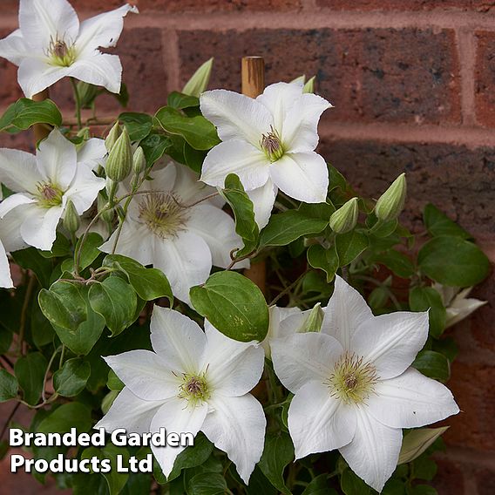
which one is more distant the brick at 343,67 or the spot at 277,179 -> Probably the brick at 343,67.
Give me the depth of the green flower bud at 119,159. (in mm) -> 776 mm or so.
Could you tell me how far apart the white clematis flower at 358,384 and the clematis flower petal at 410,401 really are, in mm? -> Somewhere around 36 mm.
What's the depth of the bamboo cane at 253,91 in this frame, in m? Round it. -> That's 0.85 m.
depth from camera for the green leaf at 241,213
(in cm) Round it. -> I'd say 77 cm.
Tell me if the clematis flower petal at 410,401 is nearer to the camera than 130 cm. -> Yes.
